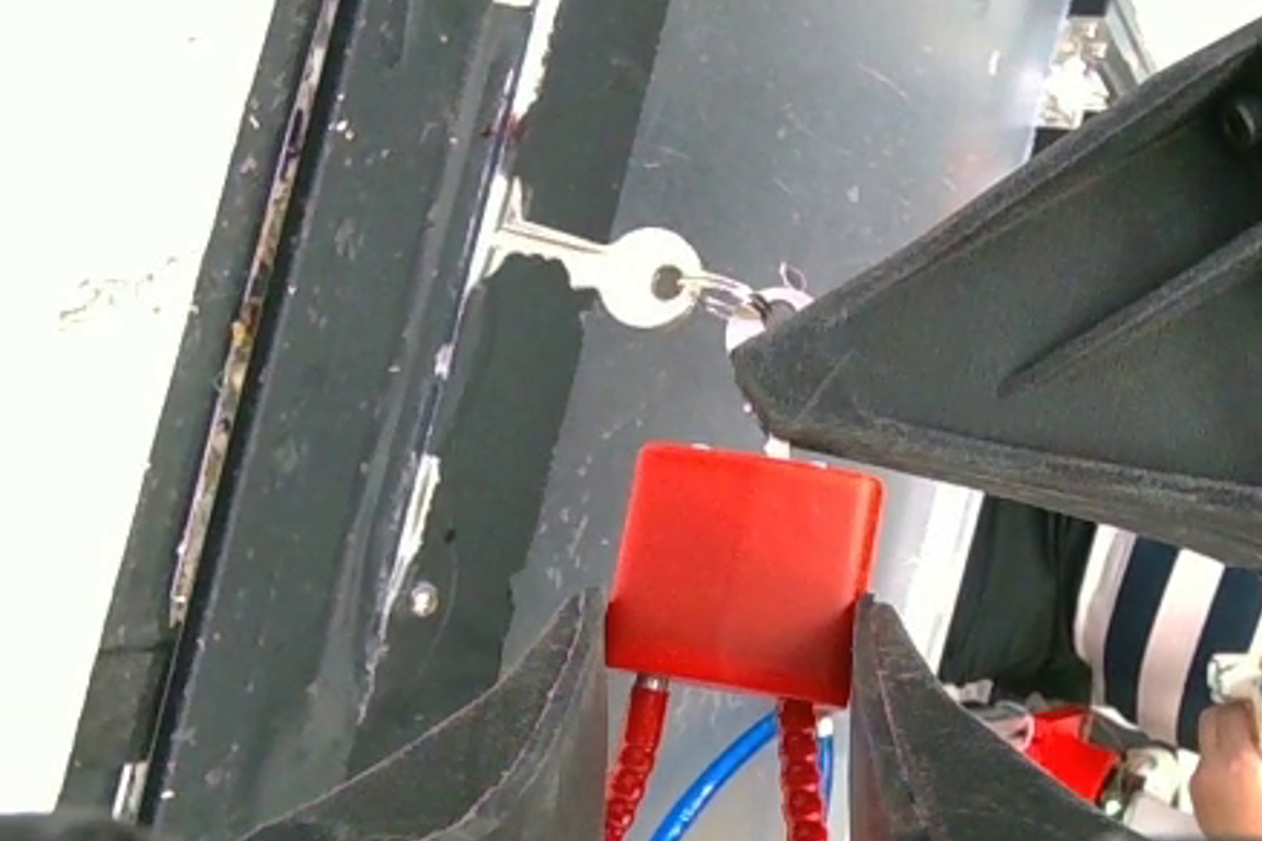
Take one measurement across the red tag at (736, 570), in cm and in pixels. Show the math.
Actual size ≈ 3.3 cm
Endpoints: (620, 549), (863, 593)
Apparent size = √((863 − 620)² + (593 − 549)²) = 247 px
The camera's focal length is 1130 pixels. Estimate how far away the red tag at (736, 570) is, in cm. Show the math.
Distance from the camera = focal length × actual size / apparent size = 1130 × 3.3 / 247 = 15.1 cm
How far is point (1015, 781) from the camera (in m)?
0.087
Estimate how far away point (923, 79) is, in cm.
61.0
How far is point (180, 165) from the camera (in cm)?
28.4
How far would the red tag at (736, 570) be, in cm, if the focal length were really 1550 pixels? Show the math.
Distance from the camera = focal length × actual size / apparent size = 1550 × 3.3 / 247 = 20.7 cm
